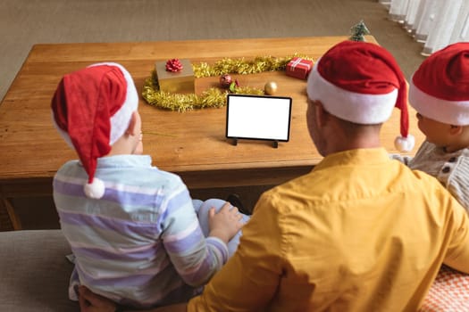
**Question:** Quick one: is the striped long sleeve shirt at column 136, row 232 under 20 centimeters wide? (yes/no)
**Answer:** no

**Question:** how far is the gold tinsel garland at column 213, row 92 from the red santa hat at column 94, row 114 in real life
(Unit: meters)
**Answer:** They're about 1.078 meters apart.

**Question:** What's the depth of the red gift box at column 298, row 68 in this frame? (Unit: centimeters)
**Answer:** That's 292.1 centimeters.

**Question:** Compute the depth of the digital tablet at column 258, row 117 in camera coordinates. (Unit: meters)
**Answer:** Estimated at 2.548 meters.

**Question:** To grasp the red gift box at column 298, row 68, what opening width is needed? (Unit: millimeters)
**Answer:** Probably around 117 millimeters.

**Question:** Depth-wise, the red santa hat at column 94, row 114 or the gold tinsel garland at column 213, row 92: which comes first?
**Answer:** Should be the red santa hat.

